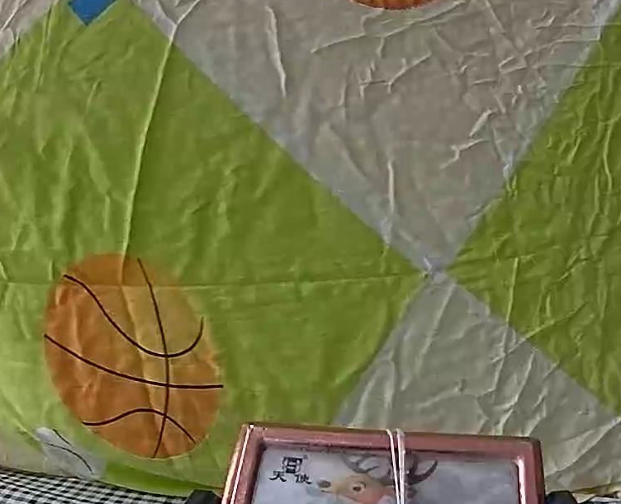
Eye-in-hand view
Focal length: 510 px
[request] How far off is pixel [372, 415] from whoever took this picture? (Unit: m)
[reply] Its depth is about 0.393 meters.
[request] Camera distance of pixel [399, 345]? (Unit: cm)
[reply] About 39.8 centimeters from the camera.
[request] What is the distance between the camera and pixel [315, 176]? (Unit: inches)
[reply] It's 15.9 inches away.
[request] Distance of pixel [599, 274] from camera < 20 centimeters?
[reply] no
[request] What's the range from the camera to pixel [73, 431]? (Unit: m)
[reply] Around 0.375 meters.
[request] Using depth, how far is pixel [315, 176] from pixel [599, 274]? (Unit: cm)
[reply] 27.1 centimeters or so.
